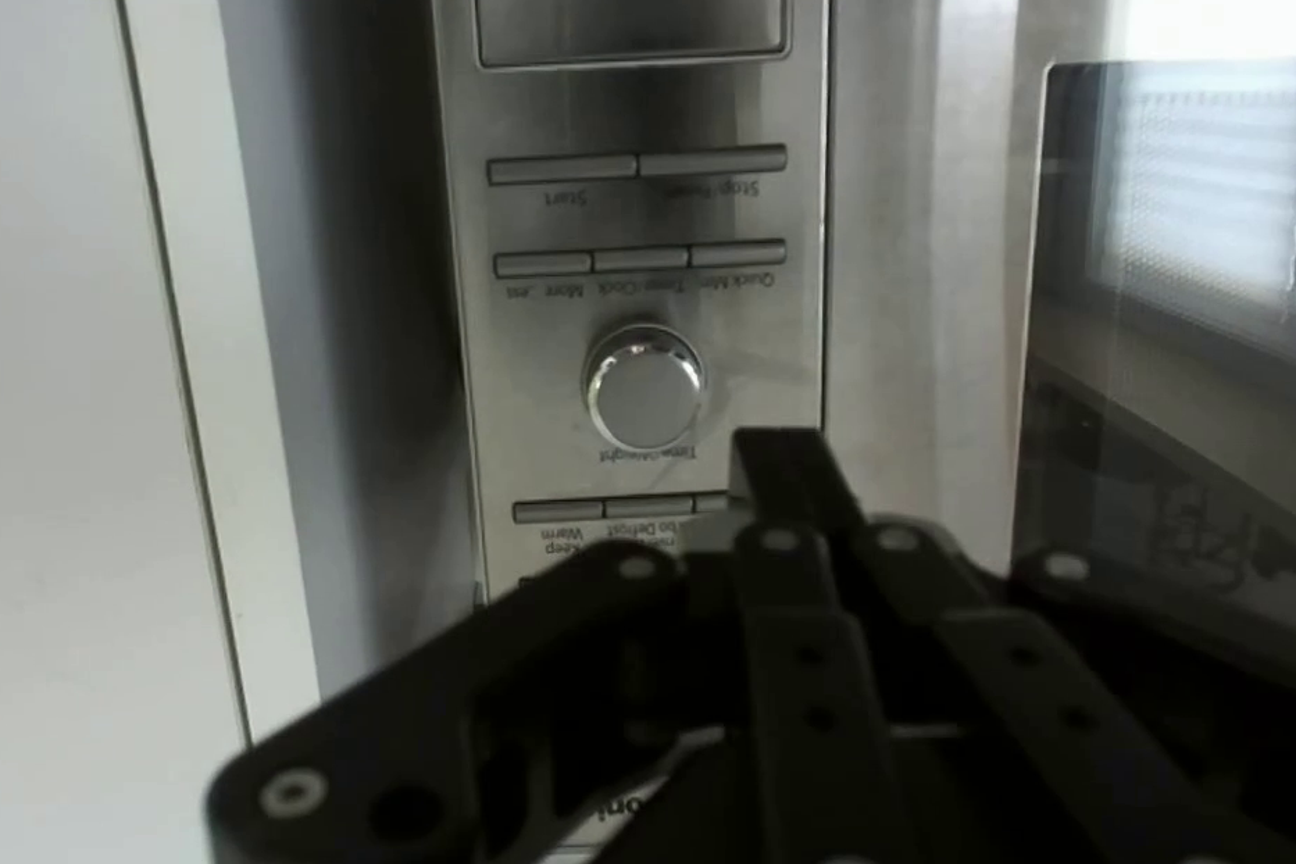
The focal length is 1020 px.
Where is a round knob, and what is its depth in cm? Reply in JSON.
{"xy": [648, 393], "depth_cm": 23.6}
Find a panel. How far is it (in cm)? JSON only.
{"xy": [648, 109], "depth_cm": 22.5}
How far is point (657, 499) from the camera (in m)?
0.251
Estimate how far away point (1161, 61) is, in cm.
22.8
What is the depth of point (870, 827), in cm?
7.3
